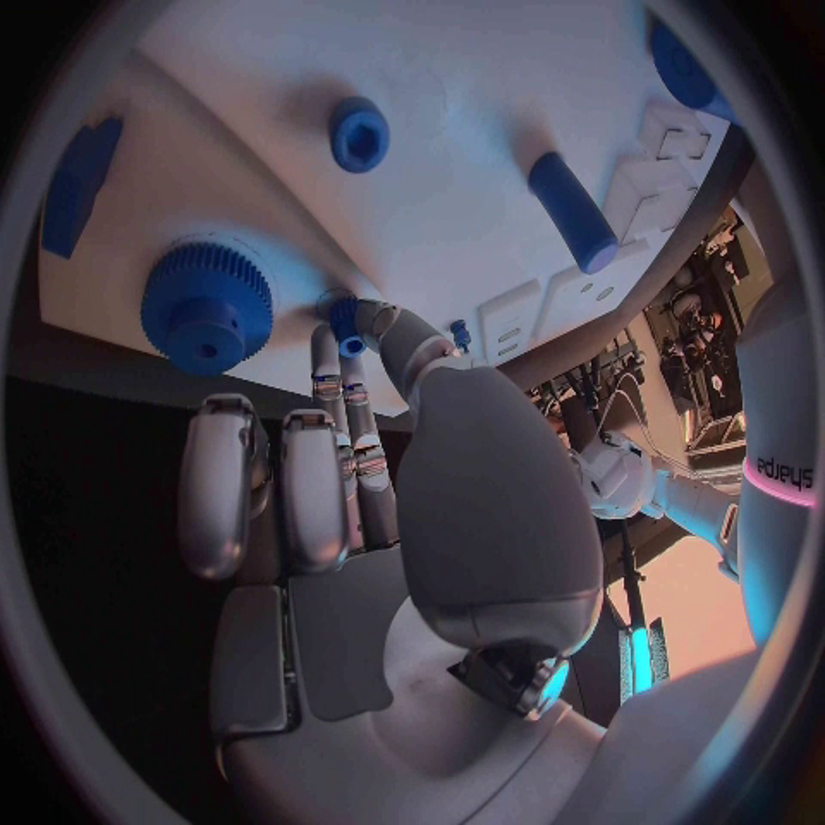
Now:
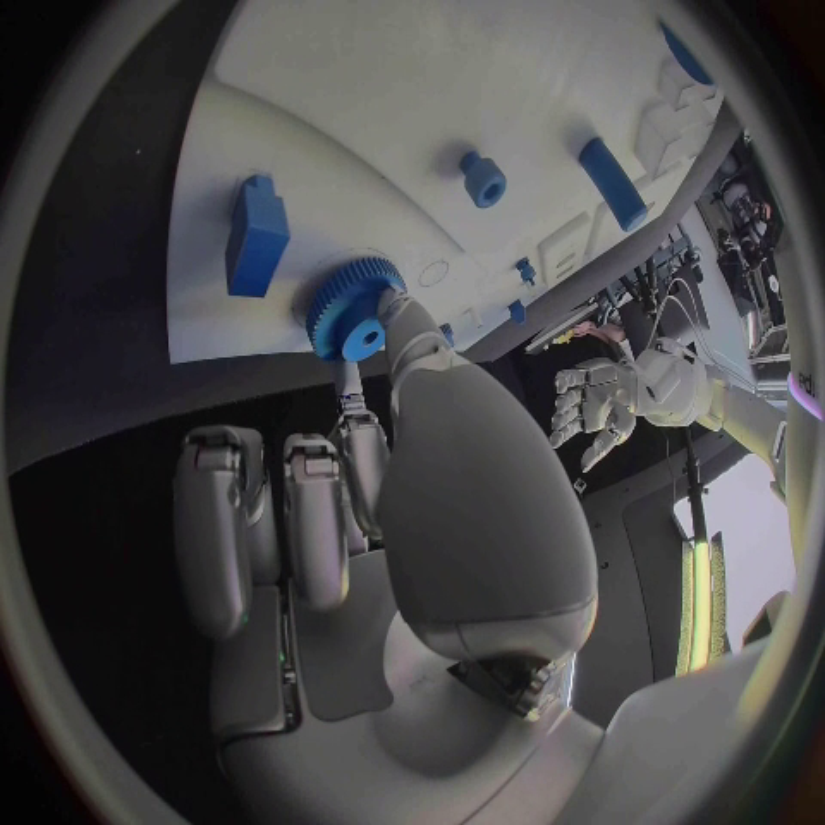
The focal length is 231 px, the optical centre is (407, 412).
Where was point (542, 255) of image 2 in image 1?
[482, 320]
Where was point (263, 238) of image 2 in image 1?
moved
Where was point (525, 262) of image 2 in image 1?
[460, 324]
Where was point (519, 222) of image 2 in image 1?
[447, 256]
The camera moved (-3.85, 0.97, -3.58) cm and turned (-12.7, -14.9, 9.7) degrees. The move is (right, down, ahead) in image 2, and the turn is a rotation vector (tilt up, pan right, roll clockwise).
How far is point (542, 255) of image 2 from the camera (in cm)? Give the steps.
Match in image 1: (482, 320)
Lens distortion: too large to triangulate
Depth by eye ≈ 17.6 cm
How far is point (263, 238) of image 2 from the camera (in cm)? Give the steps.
Match in image 1: it moved, so can't triangulate
Depth by eye ≈ 4.7 cm
